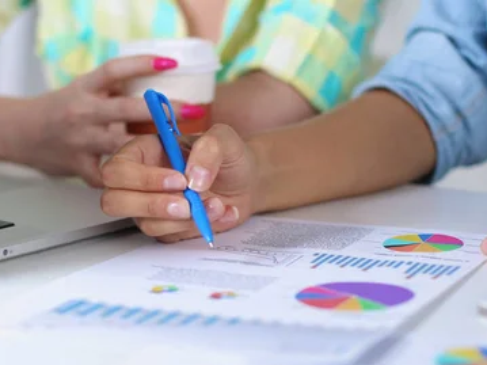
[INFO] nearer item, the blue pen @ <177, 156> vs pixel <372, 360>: pixel <372, 360>
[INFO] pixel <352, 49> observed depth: 162.2 centimetres
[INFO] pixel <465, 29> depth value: 143.2 centimetres
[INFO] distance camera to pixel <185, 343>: 95.5 centimetres
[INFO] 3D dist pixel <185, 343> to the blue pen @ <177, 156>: 24.7 centimetres
